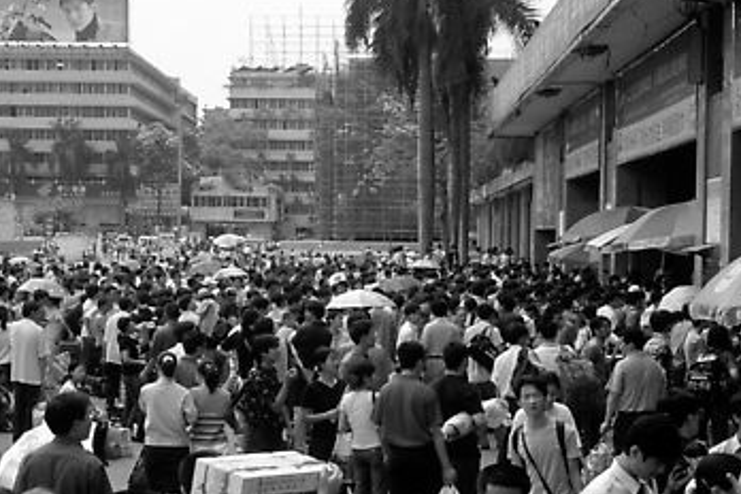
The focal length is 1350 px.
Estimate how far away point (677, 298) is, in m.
12.727
